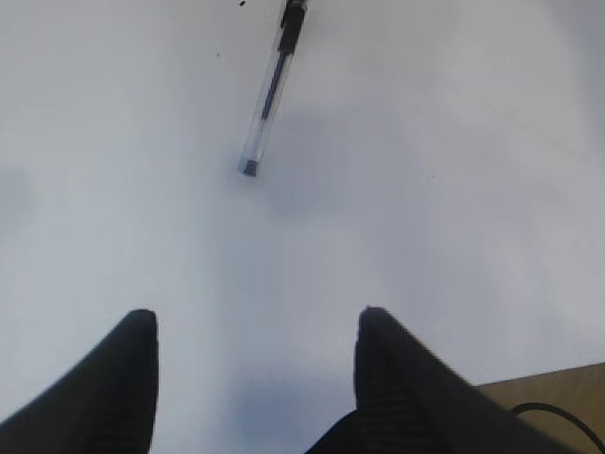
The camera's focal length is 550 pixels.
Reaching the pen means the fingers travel 2.6 cm right, 6.2 cm up and 27.0 cm forward.
